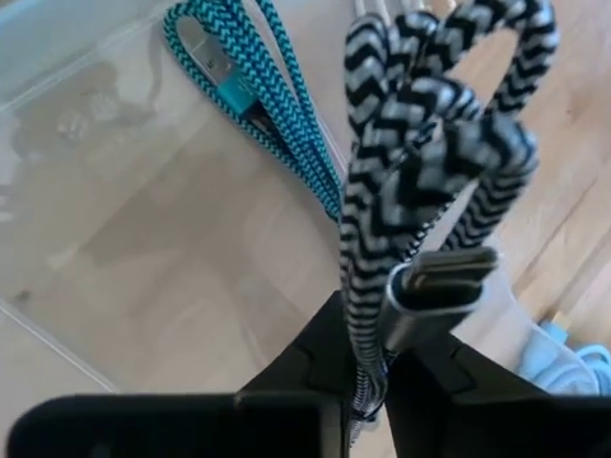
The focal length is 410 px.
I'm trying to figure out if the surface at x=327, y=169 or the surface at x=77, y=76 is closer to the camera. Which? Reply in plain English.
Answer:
Between the surface at x=327, y=169 and the surface at x=77, y=76, the one closer to the camera is the surface at x=77, y=76.
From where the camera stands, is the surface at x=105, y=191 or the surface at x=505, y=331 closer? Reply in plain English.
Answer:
The surface at x=105, y=191 and the surface at x=505, y=331 differ in depth, and the closer of them is the surface at x=105, y=191.
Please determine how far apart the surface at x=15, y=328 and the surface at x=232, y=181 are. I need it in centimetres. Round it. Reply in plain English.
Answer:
Taking depth into account, the surface at x=15, y=328 and the surface at x=232, y=181 are 8 centimeters apart.
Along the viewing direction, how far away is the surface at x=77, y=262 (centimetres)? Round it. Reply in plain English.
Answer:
In this image, the depth of the surface at x=77, y=262 is roughly 13 centimeters.
